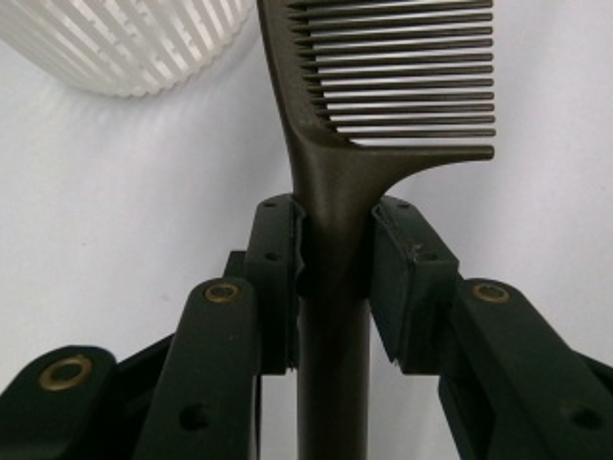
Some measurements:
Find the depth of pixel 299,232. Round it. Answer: approximately 0.09 meters
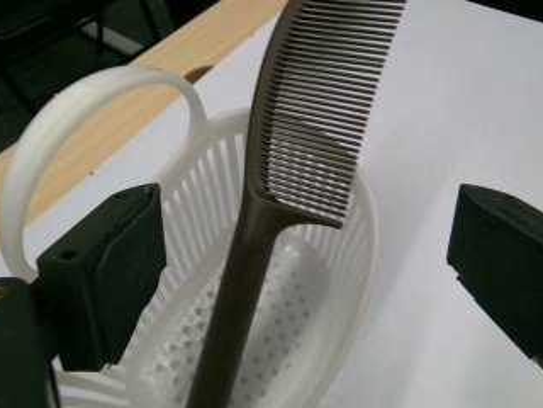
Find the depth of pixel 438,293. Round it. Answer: approximately 0.21 meters
